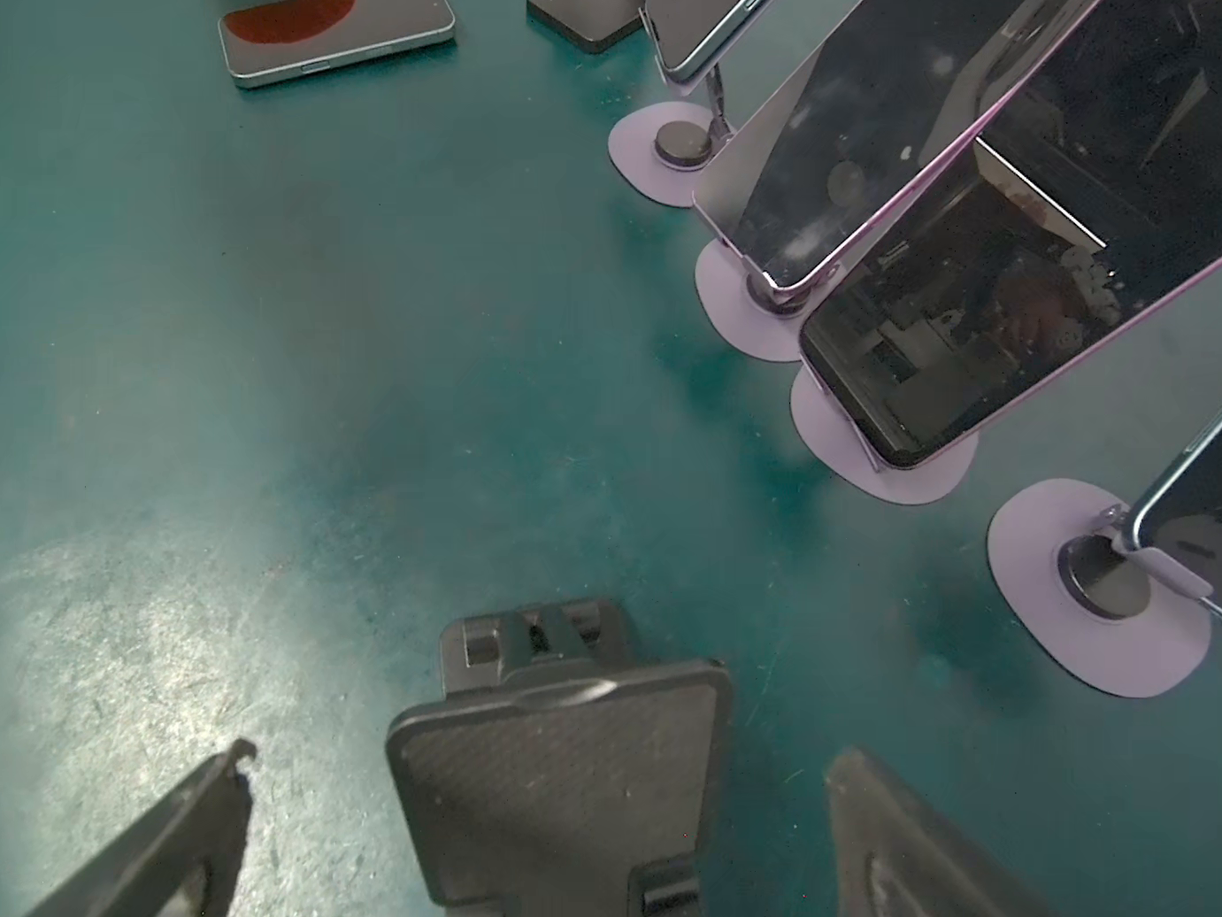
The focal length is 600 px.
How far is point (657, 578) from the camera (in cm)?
24.7
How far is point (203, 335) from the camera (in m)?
0.29
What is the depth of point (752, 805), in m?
0.21
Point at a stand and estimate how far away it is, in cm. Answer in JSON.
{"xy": [1114, 620], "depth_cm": 24.2}
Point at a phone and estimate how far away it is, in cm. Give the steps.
Position in the image: (342, 26)
Edge pixels: (225, 54), (446, 1)
Size in pixels = √((446 − 225)² + (54 − 1)²) = 227 px
Actual size ≈ 14.8 cm
Distance = focal length × actual size / size in pixels = 600 × 14.8 / 227 = 39.1 cm
